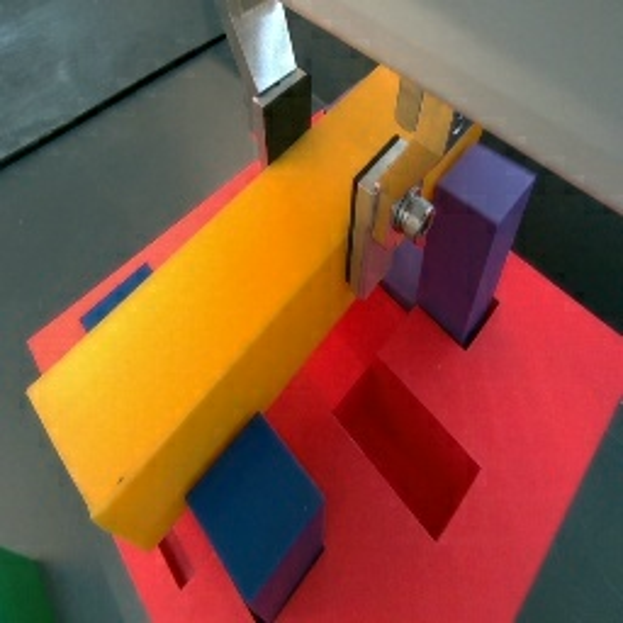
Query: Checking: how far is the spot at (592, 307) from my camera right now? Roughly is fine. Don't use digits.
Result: Twenty-six centimetres
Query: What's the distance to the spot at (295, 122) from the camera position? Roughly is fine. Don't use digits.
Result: Fourteen centimetres
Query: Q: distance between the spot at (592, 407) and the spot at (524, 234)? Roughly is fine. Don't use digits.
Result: Thirteen centimetres
